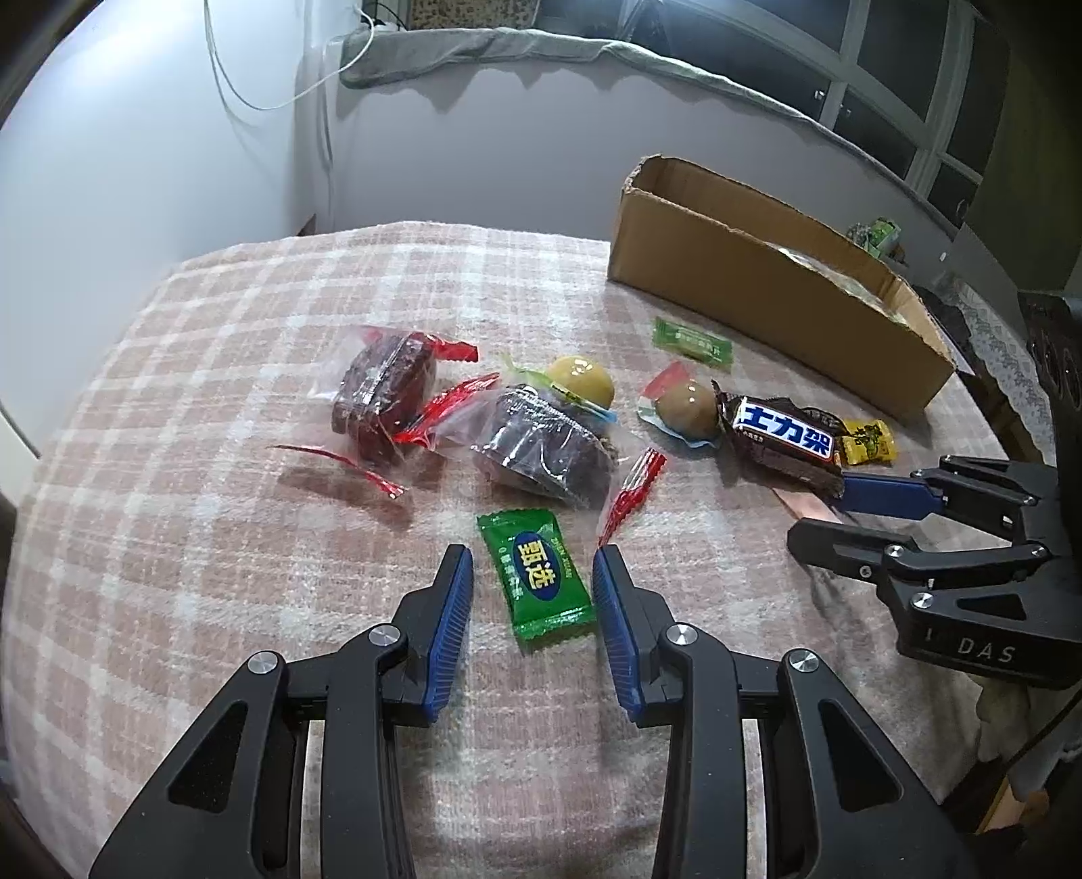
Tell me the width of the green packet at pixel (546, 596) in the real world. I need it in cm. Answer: approximately 2.2 cm
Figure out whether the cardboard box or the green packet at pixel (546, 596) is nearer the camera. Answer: the green packet
